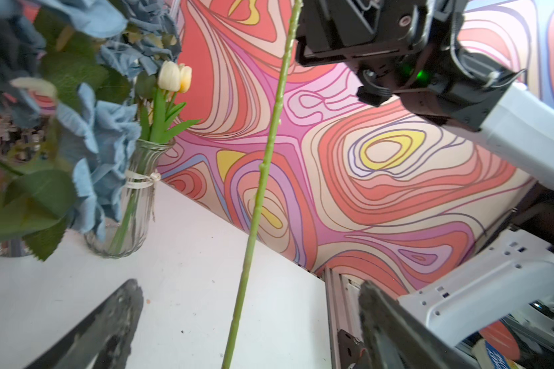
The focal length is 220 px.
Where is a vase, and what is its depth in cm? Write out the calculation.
Pixel: (125, 237)
Edge pixels: (104, 256), (166, 144)
Size in pixels = √((166 − 104)² + (256 − 144)²) = 128 px
Physical size ≈ 21.9 cm
Depth = focal length × physical size ÷ size in pixels = 220 × 21.9 ÷ 128 = 37.6 cm
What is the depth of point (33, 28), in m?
0.138
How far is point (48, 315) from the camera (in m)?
0.286
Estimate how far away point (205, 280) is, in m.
0.435
